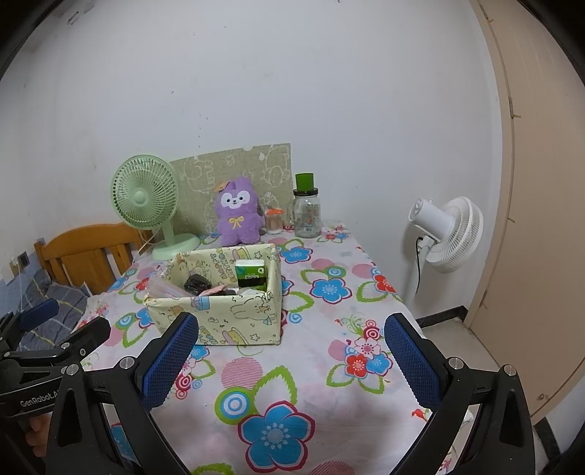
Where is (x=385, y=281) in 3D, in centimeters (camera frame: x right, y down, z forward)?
(19.8, 6.5, 43.9)

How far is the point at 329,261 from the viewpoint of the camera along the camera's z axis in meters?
0.53

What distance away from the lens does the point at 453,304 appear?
42.33 inches

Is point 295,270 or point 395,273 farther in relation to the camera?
point 395,273

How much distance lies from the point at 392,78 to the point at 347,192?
19.30 inches

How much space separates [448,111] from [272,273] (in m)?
0.96

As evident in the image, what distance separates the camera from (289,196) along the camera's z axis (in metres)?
0.76

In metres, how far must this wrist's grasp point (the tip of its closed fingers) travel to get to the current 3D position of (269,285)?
0.16

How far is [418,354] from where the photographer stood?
0.236 feet

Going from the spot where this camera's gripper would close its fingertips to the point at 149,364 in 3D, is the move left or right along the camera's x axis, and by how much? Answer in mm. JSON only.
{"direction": "left", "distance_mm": 54}

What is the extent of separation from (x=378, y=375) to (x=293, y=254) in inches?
15.14

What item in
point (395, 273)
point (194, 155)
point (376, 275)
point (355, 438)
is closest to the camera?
point (355, 438)

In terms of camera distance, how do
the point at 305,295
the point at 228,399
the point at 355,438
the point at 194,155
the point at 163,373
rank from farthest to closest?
the point at 194,155
the point at 305,295
the point at 228,399
the point at 355,438
the point at 163,373

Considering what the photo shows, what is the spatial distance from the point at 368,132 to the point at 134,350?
2.916 ft

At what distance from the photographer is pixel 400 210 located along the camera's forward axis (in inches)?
31.66

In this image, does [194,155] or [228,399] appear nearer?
[228,399]

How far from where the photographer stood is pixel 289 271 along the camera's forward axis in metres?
0.51

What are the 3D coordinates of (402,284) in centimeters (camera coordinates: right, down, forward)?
(52.5, 16.2, 95.8)

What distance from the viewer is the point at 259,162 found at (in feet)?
2.30

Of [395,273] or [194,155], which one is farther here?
[395,273]

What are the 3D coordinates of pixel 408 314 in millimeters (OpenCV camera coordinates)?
(203, 111, 339)

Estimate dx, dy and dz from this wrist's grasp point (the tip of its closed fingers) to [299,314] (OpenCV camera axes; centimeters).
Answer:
(1.4, 7.4, 24.5)

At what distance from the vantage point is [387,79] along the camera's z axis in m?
0.58

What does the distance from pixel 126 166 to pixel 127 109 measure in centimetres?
35.9

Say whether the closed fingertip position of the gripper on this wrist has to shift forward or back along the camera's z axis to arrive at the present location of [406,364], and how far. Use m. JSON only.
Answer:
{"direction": "back", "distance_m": 0.049}

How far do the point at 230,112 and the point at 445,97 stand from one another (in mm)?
854

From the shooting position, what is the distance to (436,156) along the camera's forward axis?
715 millimetres
